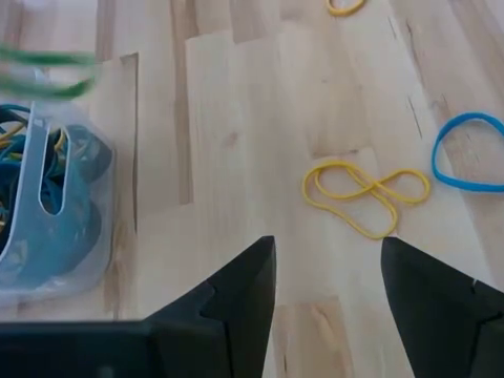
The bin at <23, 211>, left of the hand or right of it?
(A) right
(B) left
(B)
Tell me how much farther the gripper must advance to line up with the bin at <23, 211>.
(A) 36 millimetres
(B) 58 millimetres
(B)
